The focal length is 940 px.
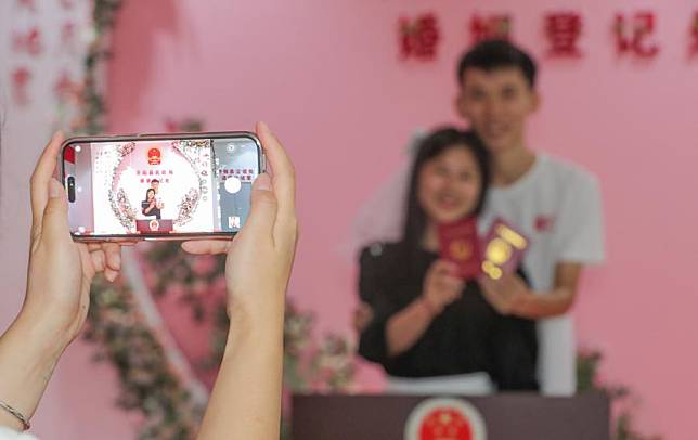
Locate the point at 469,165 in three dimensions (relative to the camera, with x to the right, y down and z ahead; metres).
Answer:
(0.35, -0.16, 2.69)

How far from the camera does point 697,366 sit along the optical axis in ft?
8.64

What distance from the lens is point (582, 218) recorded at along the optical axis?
8.72 ft

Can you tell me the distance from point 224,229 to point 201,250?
0.04m

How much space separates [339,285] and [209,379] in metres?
0.48

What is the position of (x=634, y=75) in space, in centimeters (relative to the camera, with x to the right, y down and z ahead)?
(81, -41, 265)

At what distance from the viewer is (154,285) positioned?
110 inches

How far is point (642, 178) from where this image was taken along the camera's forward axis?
2.64 m

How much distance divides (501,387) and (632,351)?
1.25 feet

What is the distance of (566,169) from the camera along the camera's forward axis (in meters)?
2.66

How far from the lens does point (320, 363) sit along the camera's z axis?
2746 mm

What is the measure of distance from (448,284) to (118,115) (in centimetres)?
111

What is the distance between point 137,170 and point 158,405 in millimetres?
1833

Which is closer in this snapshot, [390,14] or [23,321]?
[23,321]

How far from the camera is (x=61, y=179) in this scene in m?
1.10

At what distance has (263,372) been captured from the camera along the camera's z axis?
838 millimetres

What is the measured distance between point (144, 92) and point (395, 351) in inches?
42.7

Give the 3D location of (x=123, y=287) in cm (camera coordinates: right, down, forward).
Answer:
(-66, 20, 275)

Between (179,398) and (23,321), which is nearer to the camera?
(23,321)

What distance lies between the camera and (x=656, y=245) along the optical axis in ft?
8.66
